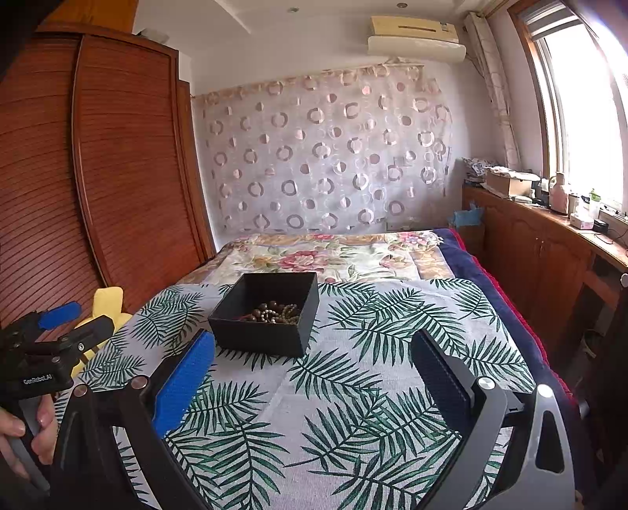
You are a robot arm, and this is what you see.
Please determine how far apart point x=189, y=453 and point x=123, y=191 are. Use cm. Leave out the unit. 107.4
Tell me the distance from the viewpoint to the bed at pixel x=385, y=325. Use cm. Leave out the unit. 32.4
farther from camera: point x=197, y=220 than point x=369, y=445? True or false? True.
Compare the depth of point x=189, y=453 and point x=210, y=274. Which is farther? point x=210, y=274
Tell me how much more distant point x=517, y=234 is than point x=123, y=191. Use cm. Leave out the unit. 31.0
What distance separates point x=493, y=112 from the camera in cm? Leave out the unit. 133.8
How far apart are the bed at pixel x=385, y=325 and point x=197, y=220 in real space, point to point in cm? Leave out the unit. 138.6
